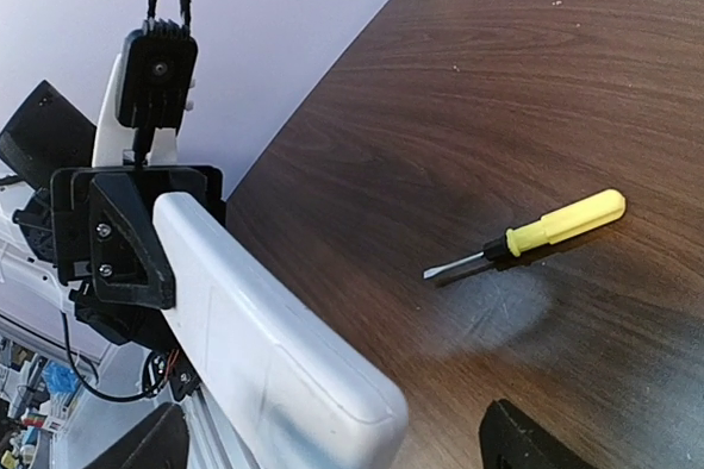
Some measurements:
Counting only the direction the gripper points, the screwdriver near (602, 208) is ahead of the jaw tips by 13 cm.
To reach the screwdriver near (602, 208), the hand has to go right.
